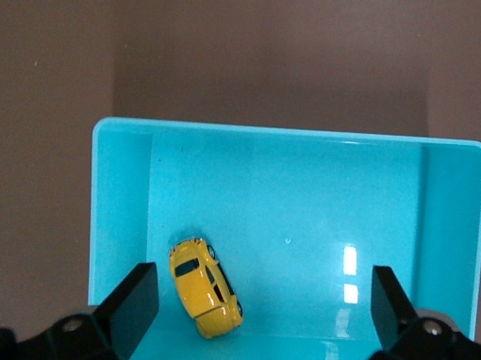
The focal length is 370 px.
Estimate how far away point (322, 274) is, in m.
0.399
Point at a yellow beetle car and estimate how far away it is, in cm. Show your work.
Pixel: (207, 294)
Opposite edges: (181, 242), (225, 333)
Apparent span = √((225 − 181)² + (333 − 242)²) = 101 px
Physical span ≈ 10.3 cm
Depth = focal length × physical span / apparent span = 370 × 10.3 / 101 = 37.7 cm
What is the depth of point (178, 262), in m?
0.367
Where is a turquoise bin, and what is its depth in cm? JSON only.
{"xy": [299, 209], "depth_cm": 39.6}
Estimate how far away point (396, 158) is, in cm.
39.4
